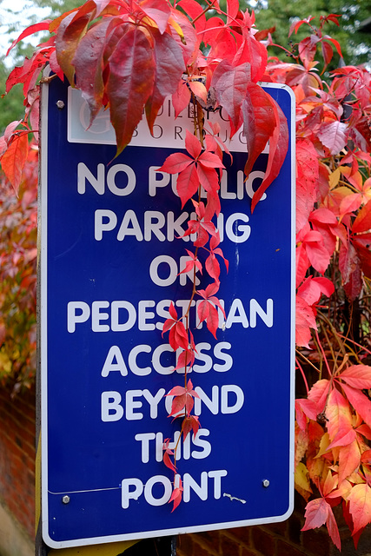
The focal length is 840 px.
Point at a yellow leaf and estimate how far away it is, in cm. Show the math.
Pixel: (302, 481)
Edges: (300, 462), (307, 501)
Size in pixels = sqrt((307 - 300)^2 + (501 - 462)^2) = 40 px
True size: about 5.9 cm
Distance = focal length * true size / size in pixels = 840 * 5.9 / 40 = 123.9 cm
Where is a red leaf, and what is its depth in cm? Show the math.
Pixel: (129, 82)
Edges: (118, 154), (137, 27)
Size in pixels = sqrt((137 - 118)^2 + (154 - 27)^2) = 128 px
True size: about 13.1 cm
Distance = focal length * true size / size in pixels = 840 * 13.1 / 128 = 86.0 cm
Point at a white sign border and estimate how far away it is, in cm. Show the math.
Pixel: (45, 354)
Edges: (45, 72), (149, 534)
Size in pixels = sqrt((149 - 45)^2 + (534 - 72)^2) = 474 px
True size: about 53.9 cm
Distance = focal length * true size / size in pixels = 840 * 53.9 / 474 = 95.5 cm
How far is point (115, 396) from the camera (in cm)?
96.9
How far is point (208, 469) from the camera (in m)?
0.999
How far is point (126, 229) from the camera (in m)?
0.979
